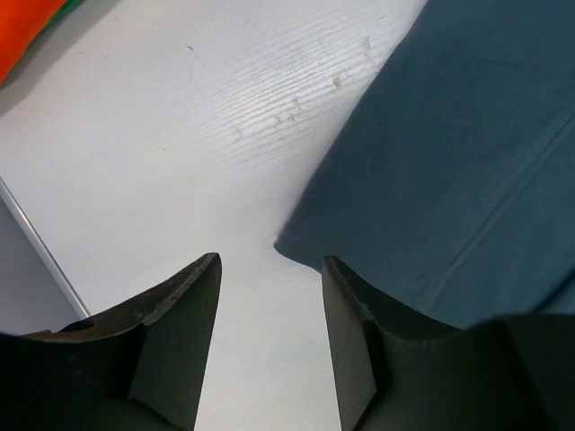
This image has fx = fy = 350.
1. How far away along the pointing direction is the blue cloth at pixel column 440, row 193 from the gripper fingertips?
8.6 centimeters
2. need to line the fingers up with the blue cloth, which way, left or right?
right
